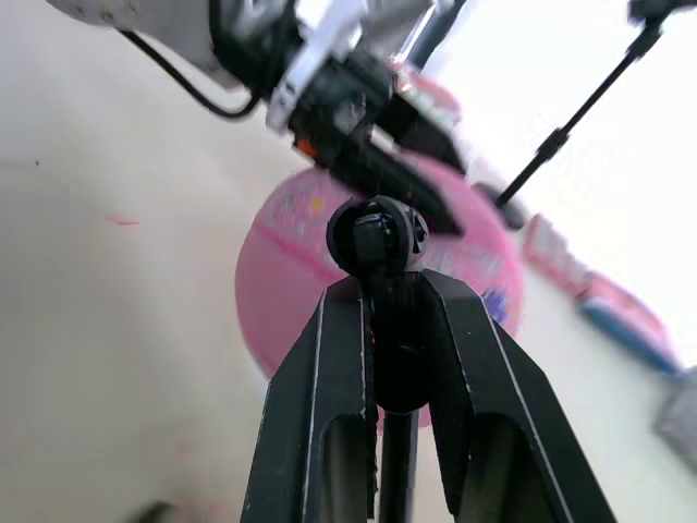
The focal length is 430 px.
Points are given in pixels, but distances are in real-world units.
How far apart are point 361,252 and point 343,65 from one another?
0.477 ft

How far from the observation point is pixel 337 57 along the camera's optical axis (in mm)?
199

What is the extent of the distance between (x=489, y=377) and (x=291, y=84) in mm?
172

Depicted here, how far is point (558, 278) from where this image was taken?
652mm

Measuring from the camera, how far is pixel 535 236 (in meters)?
0.70

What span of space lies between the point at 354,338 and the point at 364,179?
14.1cm

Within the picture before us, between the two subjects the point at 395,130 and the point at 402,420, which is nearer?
the point at 402,420

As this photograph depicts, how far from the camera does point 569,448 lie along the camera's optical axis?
0.188ft

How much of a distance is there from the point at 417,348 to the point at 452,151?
18.8 centimetres

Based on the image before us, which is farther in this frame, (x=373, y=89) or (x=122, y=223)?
(x=122, y=223)

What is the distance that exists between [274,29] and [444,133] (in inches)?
4.25

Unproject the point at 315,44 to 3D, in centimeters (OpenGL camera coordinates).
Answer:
(-1.6, 10.1, -19.4)

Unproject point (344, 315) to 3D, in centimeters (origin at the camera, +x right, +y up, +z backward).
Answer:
(-0.1, -1.0, -7.8)

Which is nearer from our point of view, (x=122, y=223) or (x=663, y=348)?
(x=122, y=223)

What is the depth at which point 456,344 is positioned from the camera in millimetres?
67

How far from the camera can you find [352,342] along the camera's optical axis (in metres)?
0.07

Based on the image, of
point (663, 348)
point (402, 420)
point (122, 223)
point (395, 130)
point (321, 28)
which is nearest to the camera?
point (402, 420)

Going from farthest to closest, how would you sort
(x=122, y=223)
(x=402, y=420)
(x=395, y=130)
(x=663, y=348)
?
(x=663, y=348) > (x=122, y=223) > (x=395, y=130) > (x=402, y=420)

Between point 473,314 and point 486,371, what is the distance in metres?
0.01

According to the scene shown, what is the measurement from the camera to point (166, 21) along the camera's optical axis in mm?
212

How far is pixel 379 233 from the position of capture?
0.09 metres

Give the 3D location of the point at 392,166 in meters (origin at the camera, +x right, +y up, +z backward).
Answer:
(0.020, 0.045, -0.199)

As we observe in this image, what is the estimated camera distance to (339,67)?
20.1 cm
